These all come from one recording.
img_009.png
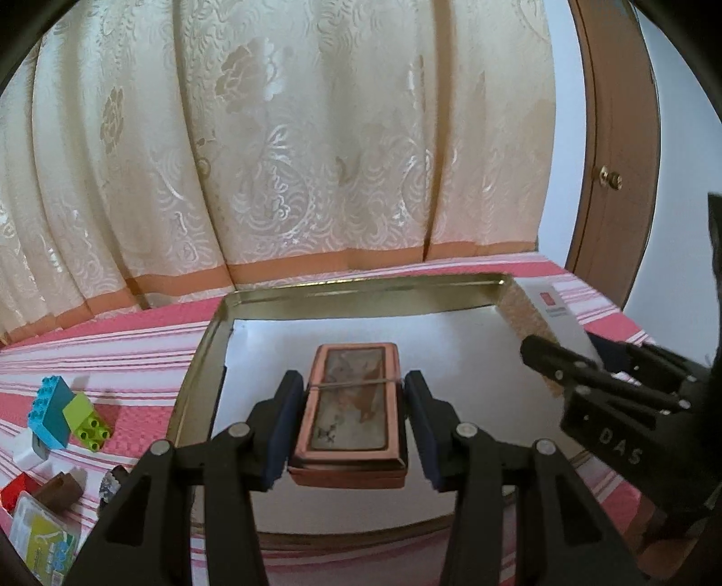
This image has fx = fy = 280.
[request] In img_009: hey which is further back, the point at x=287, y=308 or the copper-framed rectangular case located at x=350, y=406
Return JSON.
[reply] {"answer": "point at x=287, y=308"}
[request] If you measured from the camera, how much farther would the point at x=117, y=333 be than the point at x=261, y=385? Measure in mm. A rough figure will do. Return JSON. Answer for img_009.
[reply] {"answer_mm": 58}
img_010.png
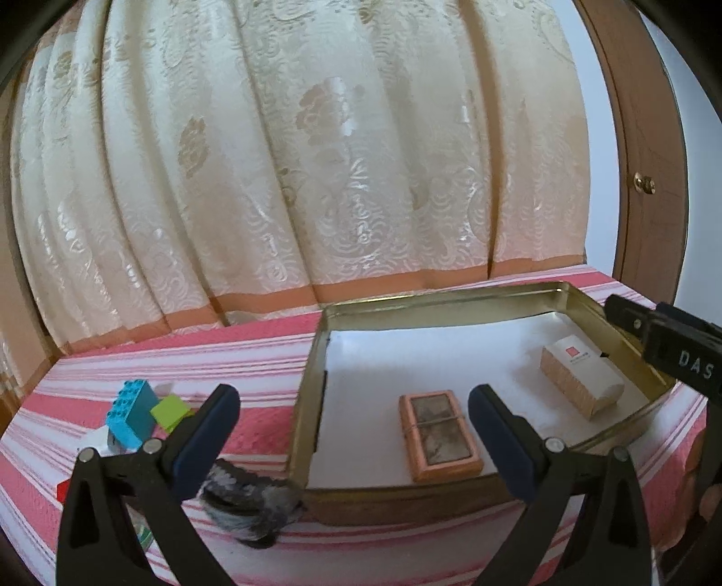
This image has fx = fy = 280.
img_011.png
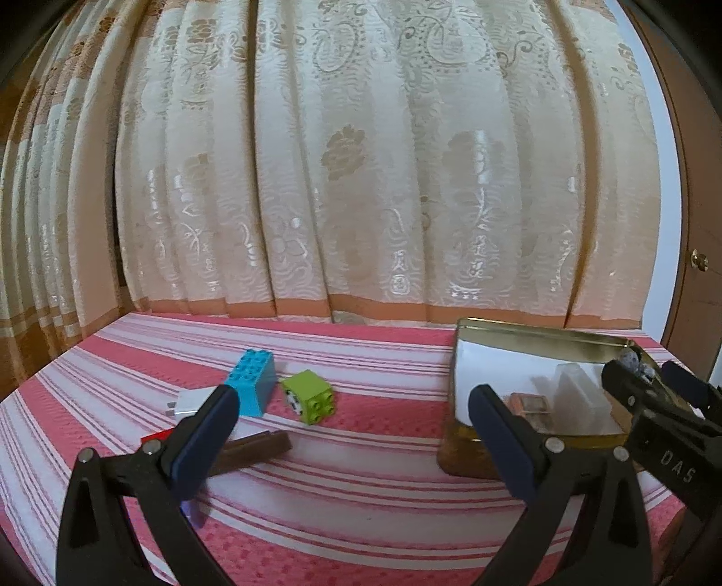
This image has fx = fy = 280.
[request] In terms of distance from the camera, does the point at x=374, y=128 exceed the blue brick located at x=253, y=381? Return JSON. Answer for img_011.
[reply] {"answer": true}
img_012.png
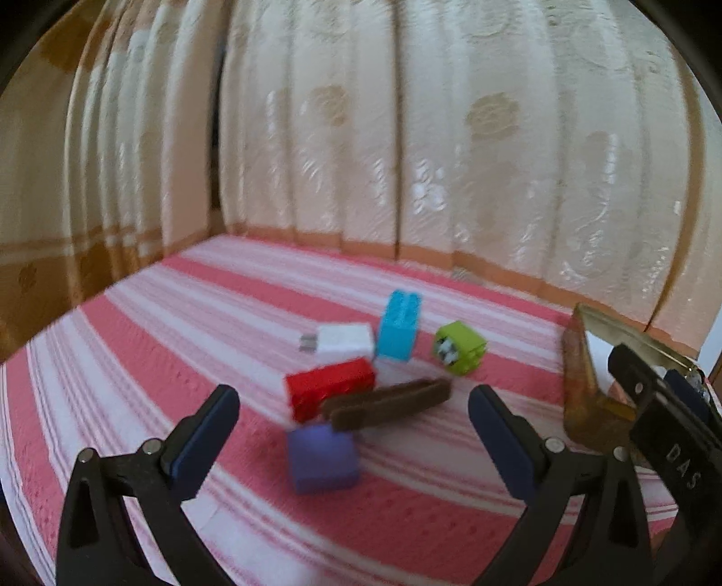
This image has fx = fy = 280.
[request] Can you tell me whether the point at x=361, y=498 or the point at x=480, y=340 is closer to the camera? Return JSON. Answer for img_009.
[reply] {"answer": "point at x=361, y=498"}
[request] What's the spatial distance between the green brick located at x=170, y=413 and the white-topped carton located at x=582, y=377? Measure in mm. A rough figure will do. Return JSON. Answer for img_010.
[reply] {"answer_mm": 336}
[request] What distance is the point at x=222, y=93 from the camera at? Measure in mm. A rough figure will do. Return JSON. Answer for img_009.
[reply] {"answer_mm": 204}
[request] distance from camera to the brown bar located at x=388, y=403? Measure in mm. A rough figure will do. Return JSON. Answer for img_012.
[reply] {"answer_mm": 166}
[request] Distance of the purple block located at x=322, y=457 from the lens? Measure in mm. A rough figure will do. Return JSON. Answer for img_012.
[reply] {"answer_mm": 141}
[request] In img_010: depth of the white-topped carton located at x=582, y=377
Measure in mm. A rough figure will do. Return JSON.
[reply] {"answer_mm": 153}
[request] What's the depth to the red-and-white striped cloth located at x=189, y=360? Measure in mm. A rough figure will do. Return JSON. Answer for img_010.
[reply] {"answer_mm": 311}
